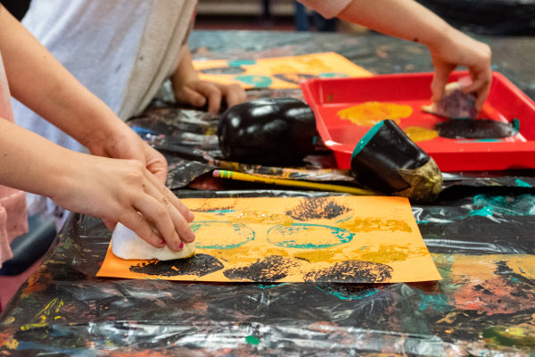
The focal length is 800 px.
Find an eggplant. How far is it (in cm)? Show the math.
Location: (267, 132)
Edge pixels: (218, 135), (316, 129)
Size in pixels = √((316 − 218)² + (135 − 129)²) = 98 px
True size ≈ 11.0 cm
Distance from the camera = focal length × true size ÷ size in pixels = 800 × 11.0 ÷ 98 = 89.8 cm
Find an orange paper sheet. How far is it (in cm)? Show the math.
Location: (295, 242)
Edge pixels: (108, 250), (421, 236)
Size in pixels = √((421 − 108)² + (250 − 236)²) = 313 px
True size ≈ 29.0 cm
Distance from the camera = focal length × true size ÷ size in pixels = 800 × 29.0 ÷ 313 = 74.1 cm
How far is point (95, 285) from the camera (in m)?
0.685
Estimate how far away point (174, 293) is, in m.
0.674
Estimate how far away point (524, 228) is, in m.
0.766
